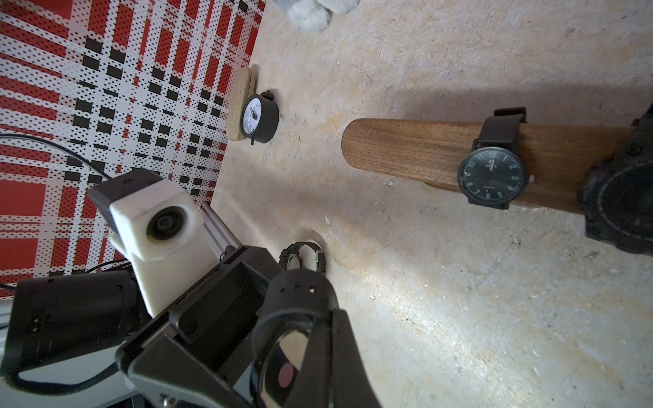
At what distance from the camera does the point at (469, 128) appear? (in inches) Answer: 6.8
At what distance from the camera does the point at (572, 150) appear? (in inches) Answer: 5.4
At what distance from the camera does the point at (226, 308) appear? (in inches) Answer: 6.3
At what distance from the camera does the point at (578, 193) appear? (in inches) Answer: 5.2
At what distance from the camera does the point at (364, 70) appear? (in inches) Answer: 13.7
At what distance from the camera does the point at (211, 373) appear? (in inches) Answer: 4.5
